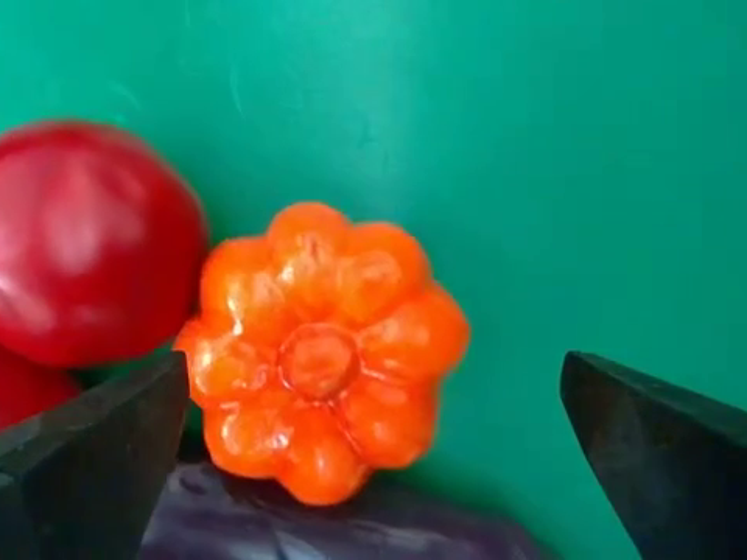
**Question:** If the gripper were lined up over the red fruit at (70, 235) but meant to reach the orange pumpkin toy, which way should it shift in the image, right or left?
**Answer:** right

**Question:** Suppose a light puff of air blows the red fruit at (70, 235) slightly toward the camera's left. Do the red fruit at (70, 235) and the orange pumpkin toy end up further apart or closer together?
**Answer:** further apart

**Question:** Does a band rising from the image's bottom edge touch the red fruit at (70, 235) before it touches the orange pumpkin toy?
**Answer:** no

**Question:** In pixel coordinates with the origin at the top-left and y increasing downward, which has the smaller y value: the red fruit at (70, 235) or the orange pumpkin toy?
**Answer:** the red fruit

